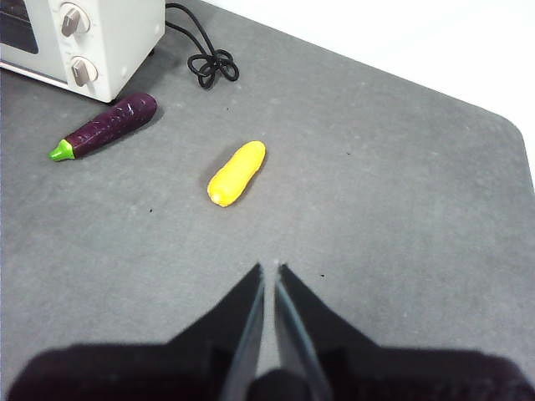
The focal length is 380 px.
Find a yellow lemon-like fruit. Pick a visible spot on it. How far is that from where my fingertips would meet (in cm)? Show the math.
Where the fingertips would meet: pixel (274, 271), depth ≈ 13.4 cm
Yellow lemon-like fruit: pixel (229, 181), depth ≈ 50.9 cm
Forward = object depth − fingertip depth = 50.9 − 13.4 = 37.5 cm
Right of the fingertips ≈ -6.1 cm
Down from the fingertips ≈ -5.0 cm
Distance = √(forward² + right² + down²) = √(37.5² + (-6.1)² + (-5.0)²) = 38.3 cm
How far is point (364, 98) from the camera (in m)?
0.75
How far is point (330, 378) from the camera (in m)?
0.06
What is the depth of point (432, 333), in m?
0.50
